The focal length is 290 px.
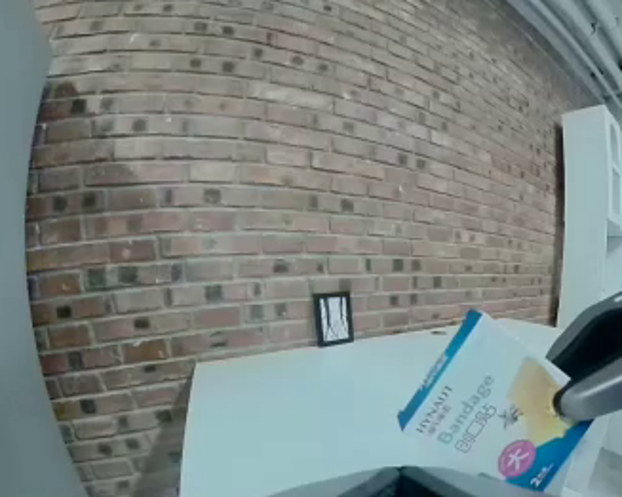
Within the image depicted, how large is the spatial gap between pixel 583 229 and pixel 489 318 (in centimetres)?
168.2

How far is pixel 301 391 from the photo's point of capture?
20.02 inches

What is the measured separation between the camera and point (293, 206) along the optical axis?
827 millimetres

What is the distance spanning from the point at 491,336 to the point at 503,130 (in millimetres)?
1428

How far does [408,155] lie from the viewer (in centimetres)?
96.4

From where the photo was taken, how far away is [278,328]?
0.789 meters

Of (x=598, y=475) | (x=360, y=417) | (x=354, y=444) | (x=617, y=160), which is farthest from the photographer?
(x=617, y=160)

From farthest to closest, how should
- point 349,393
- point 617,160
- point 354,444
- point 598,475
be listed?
point 617,160 > point 598,475 > point 349,393 > point 354,444

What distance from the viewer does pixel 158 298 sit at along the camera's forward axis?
0.700 meters

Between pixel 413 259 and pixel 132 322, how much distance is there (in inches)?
33.40

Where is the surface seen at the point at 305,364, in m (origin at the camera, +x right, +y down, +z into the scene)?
(-0.022, 0.275, 0.663)

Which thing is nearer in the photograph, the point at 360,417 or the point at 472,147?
the point at 360,417

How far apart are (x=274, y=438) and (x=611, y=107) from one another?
133.97 inches

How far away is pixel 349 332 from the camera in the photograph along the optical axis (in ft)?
2.709

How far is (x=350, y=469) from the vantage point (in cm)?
26.5

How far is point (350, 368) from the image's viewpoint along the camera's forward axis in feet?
2.011

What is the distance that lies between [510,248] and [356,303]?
0.855 meters

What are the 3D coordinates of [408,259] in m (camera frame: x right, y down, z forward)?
(0.324, 0.030, 0.945)

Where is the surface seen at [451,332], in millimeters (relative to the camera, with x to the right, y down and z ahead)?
(489, 281, 895)

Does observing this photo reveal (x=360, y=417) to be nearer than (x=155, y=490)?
Yes

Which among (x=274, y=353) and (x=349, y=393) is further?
(x=274, y=353)

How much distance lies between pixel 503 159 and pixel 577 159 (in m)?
0.590

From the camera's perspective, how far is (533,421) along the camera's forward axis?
0.121 m
